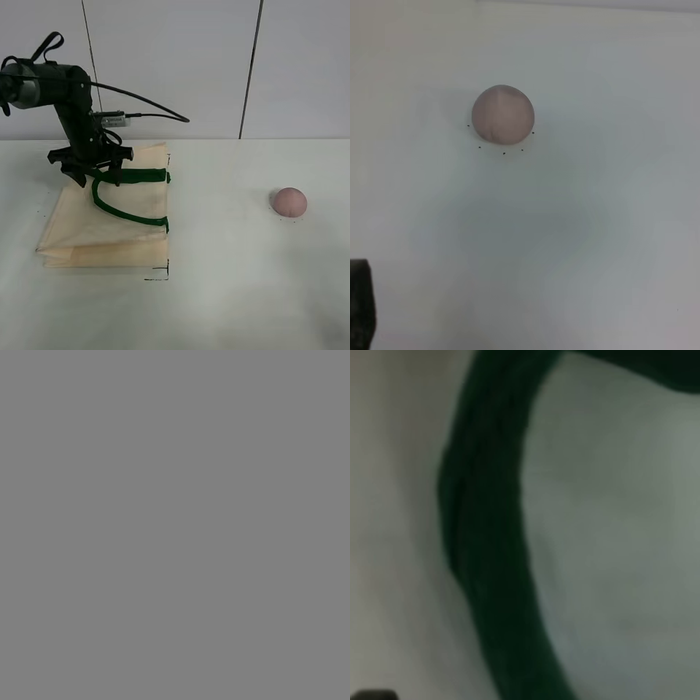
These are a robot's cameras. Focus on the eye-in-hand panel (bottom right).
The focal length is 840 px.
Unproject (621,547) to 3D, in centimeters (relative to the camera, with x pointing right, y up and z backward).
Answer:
(2.2, -0.5, -18.7)

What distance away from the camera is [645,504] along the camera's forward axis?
184mm

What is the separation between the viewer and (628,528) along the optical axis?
186 millimetres

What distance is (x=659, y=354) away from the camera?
172mm

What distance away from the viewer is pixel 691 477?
0.595 ft

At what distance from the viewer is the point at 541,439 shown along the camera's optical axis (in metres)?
0.18

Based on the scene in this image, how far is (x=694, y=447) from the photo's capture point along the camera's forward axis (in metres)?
0.18

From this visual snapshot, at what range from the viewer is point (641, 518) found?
0.18 metres

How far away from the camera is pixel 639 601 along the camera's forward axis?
190 mm

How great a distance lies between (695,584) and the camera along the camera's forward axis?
0.19 metres
